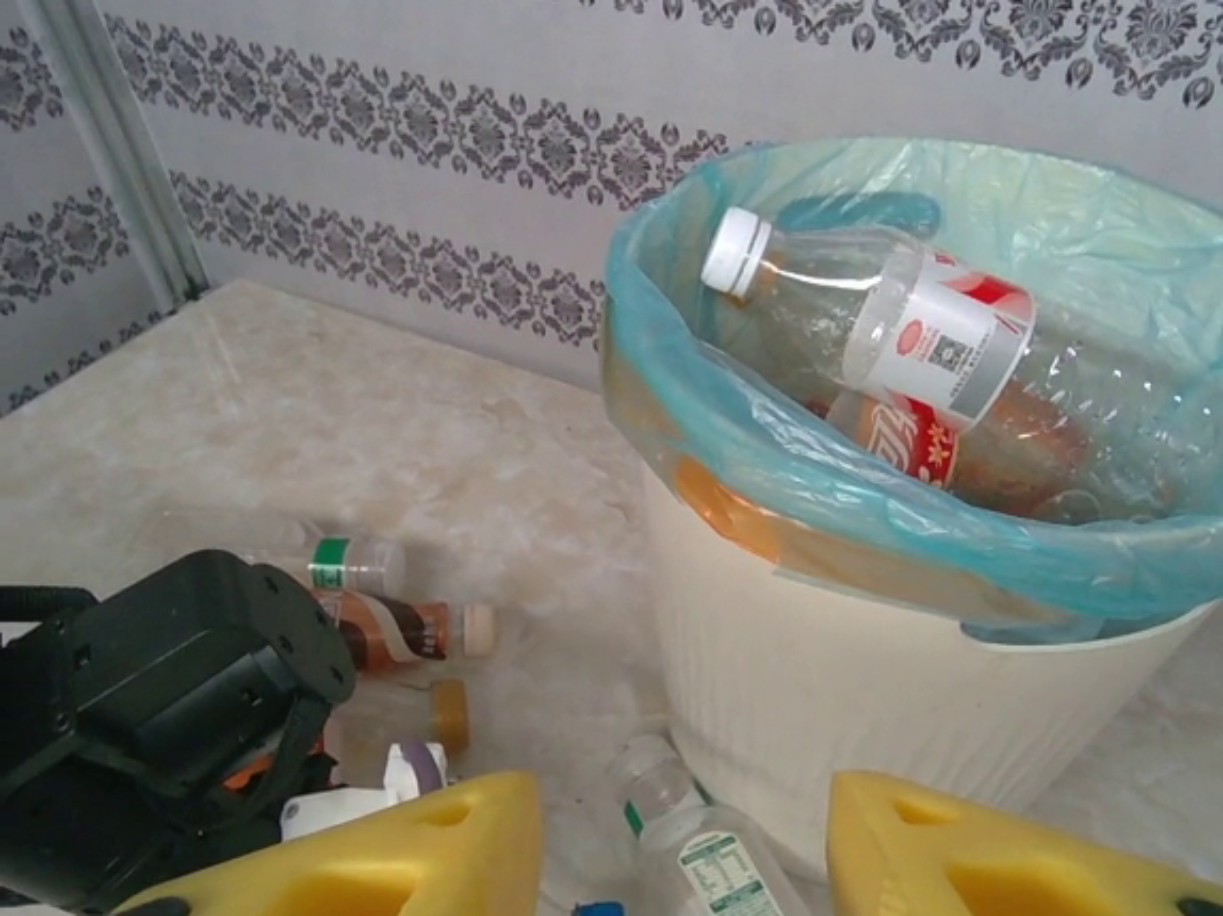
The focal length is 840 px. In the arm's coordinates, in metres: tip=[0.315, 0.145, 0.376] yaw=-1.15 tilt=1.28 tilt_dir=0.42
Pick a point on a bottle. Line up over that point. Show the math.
Bottle: pixel (712, 874)
Where the gripper would land: below the picture
Error right in the picture ≈ 0.019 m
Error up in the picture ≈ 0.121 m
Picture right, in the arm's axes = (cos(yaw), sin(yaw)) = (cos(-1.15), sin(-1.15)) = (0.408, -0.913)
Picture up, in the arm's axes = (-sin(yaw), cos(yaw)) = (0.913, 0.408)
Move = error right × picture right + error up × picture up = 0.019 × (0.408, -0.913) + 0.121 × (0.913, 0.408) = (0.118, 0.032) m
Goal = tip + move = (0.315, 0.145) + (0.118, 0.032) = (0.433, 0.177) m
Distance to move = √(0.118² + 0.032²) = 0.122 m
Lined up before the move (within 0.02 m)? 0.122 ≥ 0.02, so no
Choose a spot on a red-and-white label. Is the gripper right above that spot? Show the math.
Red-and-white label: pixel (959, 335)
Where the gripper would land: below the picture
Error right in the picture ≈ 0.105 m
Error up in the picture ≈ 0.224 m
Picture right, in the arm's axes = (cos(yaw), sin(yaw)) = (cos(-1.15), sin(-1.15)) = (0.408, -0.913)
Picture up, in the arm's axes = (-sin(yaw), cos(yaw)) = (0.913, 0.408)
Move = error right × picture right + error up × picture up = 0.105 × (0.408, -0.913) + 0.224 × (0.913, 0.408) = (0.247, -0.004) m
Goal = tip + move = (0.315, 0.145) + (0.247, -0.004) = (0.562, 0.141) m
Distance to move = √(0.247² + (-0.004)²) = 0.247 m
Lined up (within 0.02 m)? 0.247 ≥ 0.02, so no
